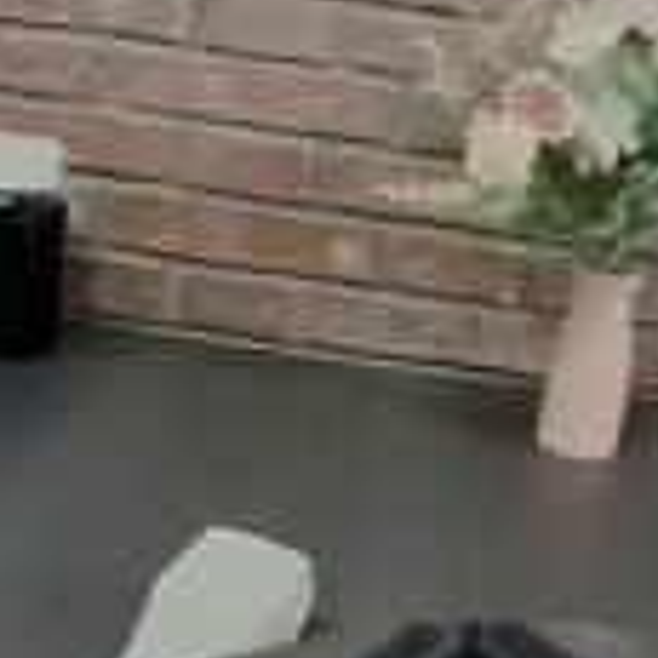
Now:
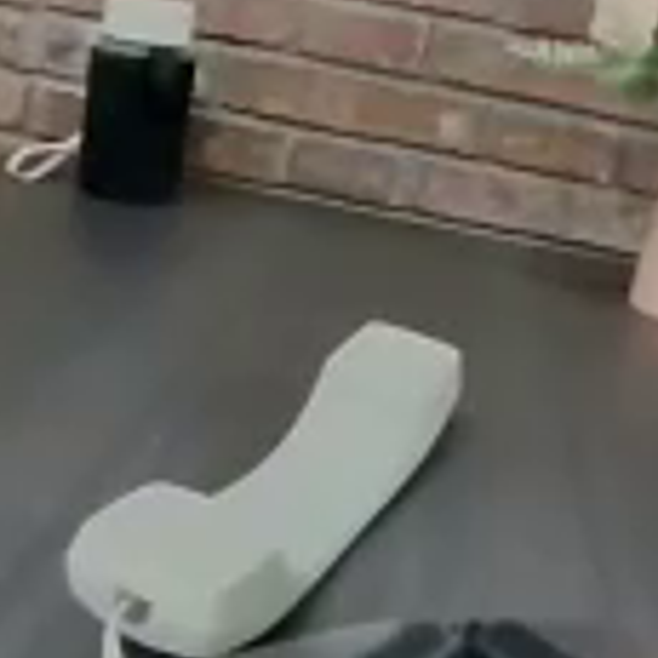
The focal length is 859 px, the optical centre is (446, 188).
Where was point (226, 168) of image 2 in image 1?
[112, 309]
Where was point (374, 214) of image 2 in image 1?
[269, 350]
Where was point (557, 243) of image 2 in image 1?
[464, 370]
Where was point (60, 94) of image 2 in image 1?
out of view
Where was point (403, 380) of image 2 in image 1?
[241, 601]
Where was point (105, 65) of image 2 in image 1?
out of view
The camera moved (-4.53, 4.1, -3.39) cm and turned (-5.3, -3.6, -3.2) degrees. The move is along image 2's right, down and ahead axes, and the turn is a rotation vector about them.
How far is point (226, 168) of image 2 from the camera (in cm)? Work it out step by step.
Match in image 1: (112, 309)
Lens distortion: too large to triangulate
Estimated depth ≈ 77.4 cm
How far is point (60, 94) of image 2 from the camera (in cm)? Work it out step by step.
Match in image 1: out of view, so can't triangulate
Estimated depth ≈ 76.4 cm
